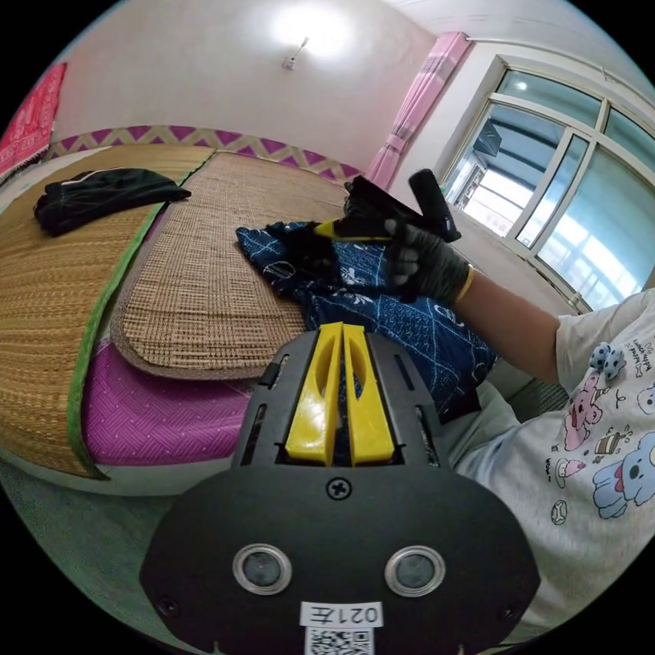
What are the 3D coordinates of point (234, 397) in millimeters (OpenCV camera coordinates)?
(-111, 82, 239)

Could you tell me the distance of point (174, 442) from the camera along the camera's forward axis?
175mm

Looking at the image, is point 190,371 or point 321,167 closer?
point 190,371

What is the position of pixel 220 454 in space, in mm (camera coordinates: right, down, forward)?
(-116, 134, 195)

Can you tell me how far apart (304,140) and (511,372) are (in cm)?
288.0

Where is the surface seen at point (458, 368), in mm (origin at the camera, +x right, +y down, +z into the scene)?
(304, 97, 440)

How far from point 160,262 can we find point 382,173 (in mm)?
2439

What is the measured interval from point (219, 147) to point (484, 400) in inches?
112.10

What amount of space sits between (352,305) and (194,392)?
295 mm

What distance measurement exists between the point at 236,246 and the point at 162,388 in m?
0.341

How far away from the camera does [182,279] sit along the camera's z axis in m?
0.312

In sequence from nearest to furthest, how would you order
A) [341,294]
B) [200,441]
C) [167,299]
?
[200,441], [167,299], [341,294]

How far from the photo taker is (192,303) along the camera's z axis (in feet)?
0.939

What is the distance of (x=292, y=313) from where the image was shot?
14.20 inches

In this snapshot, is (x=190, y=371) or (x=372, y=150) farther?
(x=372, y=150)

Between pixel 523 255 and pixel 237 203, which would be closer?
pixel 237 203

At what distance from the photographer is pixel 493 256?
1.315 m

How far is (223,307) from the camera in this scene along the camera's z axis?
0.307 m

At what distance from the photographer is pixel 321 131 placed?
1.738 m

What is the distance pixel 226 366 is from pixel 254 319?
0.307ft

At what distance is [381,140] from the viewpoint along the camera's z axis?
1.880m

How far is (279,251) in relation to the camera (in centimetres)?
42.7

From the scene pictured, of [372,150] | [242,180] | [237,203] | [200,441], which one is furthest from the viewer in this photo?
[372,150]
